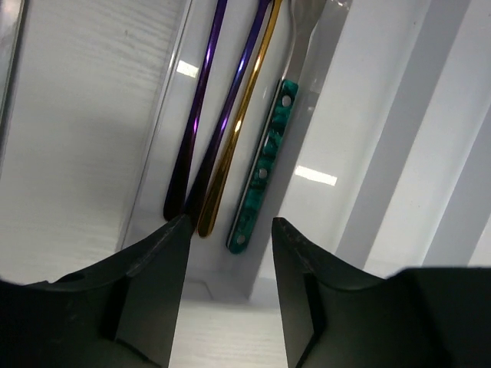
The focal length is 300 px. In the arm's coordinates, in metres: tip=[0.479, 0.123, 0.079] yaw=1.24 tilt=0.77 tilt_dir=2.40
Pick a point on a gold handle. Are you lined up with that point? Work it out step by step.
Gold handle: at (212, 202)
Spot straight below the gripper: (210, 203)
Error right in the picture ≈ 0.002 m
Error up in the picture ≈ 0.002 m
Picture right, in the arm's axes = (cos(yaw), sin(yaw)) = (cos(1.24), sin(1.24)) = (0.325, 0.946)
Picture up, in the arm's axes = (-sin(yaw), cos(yaw)) = (-0.946, 0.325)
Move = error right * picture right + error up * picture up = 0.002 * (0.325, 0.946) + 0.002 * (-0.946, 0.325) = (-0.001, 0.003) m
New position = tip + move = (0.479, 0.123) + (-0.001, 0.003) = (0.478, 0.126) m
Distance to move = sqrt((-0.001)^2 + 0.003^2) = 0.003 m
Lined up (within 0.02 m)? 0.003 < 0.02, so yes
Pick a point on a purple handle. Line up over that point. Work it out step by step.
Purple handle: at (178, 185)
Spot straight below the gripper: (210, 203)
Error right in the picture ≈ -0.019 m
Error up in the picture ≈ 0.013 m
Picture right, in the arm's axes = (cos(yaw), sin(yaw)) = (cos(1.24), sin(1.24)) = (0.325, 0.946)
Picture up, in the arm's axes = (-sin(yaw), cos(yaw)) = (-0.946, 0.325)
Move = error right * picture right + error up * picture up = -0.019 * (0.325, 0.946) + 0.013 * (-0.946, 0.325) = (-0.018, -0.014) m
New position = tip + move = (0.479, 0.123) + (-0.018, -0.014) = (0.461, 0.109) m
Distance to move = sqrt((-0.018)^2 + (-0.014)^2) = 0.023 m
Lined up before moving (within 0.02 m)? 0.023 >= 0.02, so no
